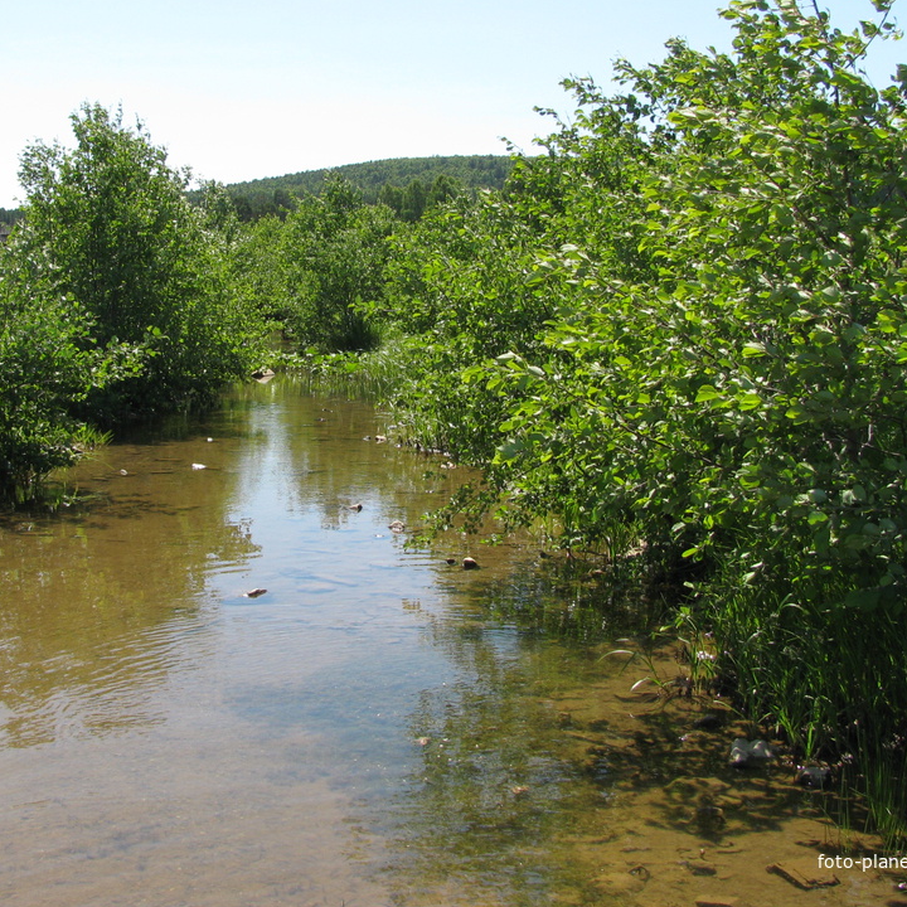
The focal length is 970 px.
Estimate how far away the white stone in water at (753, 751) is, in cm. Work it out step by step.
Edge pixels: (729, 755), (774, 755)
Real size ~ 21.8 cm
Size in the image = 774 - 729 = 45 px
Depth = focal length * real size / size in the image = 970 * 21.8 / 45 = 469.9 cm
